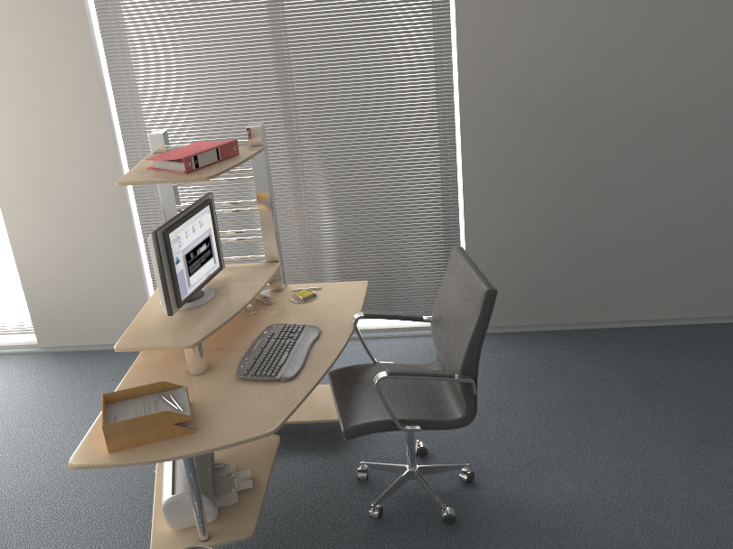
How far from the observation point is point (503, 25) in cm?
424

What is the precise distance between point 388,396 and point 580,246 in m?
1.90

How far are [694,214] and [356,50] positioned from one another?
6.98ft

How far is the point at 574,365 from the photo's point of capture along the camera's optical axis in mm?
4513

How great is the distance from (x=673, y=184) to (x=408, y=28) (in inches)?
67.7

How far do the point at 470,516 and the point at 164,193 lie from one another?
2047mm

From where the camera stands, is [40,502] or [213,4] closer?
[40,502]

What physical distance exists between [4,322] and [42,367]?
0.49 m

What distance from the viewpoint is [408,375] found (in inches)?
121

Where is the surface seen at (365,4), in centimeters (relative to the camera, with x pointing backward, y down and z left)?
(-431, -146, 1)

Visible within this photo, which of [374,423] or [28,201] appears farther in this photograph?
[28,201]

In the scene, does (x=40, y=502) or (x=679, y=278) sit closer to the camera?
(x=40, y=502)

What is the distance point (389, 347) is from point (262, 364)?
1.72m

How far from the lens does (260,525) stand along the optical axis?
3505 mm

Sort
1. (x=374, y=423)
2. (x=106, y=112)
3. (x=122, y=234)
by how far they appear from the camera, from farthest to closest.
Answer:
1. (x=122, y=234)
2. (x=106, y=112)
3. (x=374, y=423)

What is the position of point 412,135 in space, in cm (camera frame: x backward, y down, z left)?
(-458, -79, -26)

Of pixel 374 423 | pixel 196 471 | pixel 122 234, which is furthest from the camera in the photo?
pixel 122 234

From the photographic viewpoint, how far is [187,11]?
4385mm

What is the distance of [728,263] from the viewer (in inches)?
185

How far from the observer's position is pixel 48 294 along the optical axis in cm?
507

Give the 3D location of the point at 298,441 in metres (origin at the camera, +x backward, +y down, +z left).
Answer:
(-4.05, 0.85, 0.34)

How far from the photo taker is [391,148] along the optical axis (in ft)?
15.1

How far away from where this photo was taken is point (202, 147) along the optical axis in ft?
11.6
